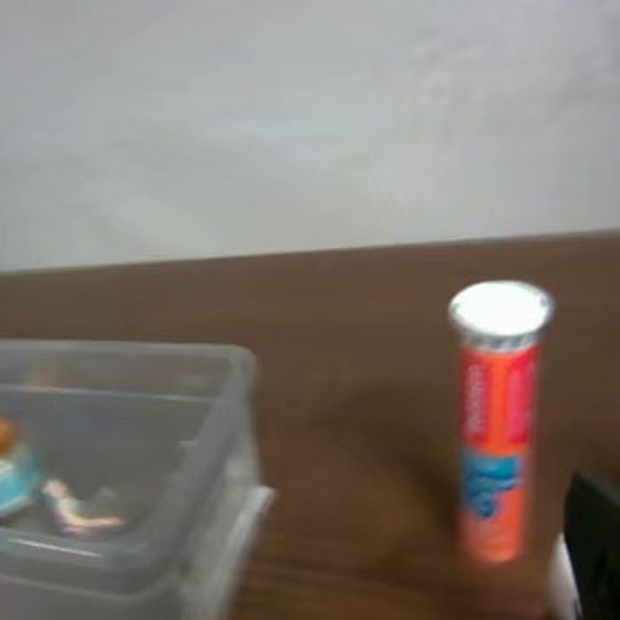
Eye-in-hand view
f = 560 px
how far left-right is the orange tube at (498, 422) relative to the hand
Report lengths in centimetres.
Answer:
9.9 to the right
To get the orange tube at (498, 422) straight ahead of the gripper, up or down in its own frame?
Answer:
down
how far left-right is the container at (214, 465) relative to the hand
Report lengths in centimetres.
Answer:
1.7 to the left
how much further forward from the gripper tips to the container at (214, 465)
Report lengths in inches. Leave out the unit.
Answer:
4.6
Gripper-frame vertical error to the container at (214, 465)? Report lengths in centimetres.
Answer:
8.9 down
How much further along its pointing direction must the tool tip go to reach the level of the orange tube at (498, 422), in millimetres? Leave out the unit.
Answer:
114
